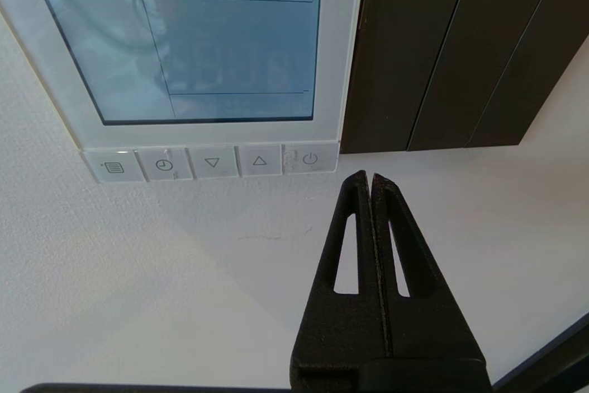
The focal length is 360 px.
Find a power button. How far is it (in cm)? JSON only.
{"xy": [310, 158], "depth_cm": 12.8}
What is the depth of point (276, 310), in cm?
24.2
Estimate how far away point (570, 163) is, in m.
0.191
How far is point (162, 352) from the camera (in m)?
0.252
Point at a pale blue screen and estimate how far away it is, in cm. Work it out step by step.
Location: (194, 62)
Opposite edges: (73, 57), (316, 57)
Apparent size = 316 − 73 = 243 px
Actual size ≈ 6.1 cm
Distance = focal length × actual size ÷ apparent size = 360 × 6.1 ÷ 243 = 9.0 cm
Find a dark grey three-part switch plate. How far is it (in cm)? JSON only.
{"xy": [456, 62], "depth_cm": 11.7}
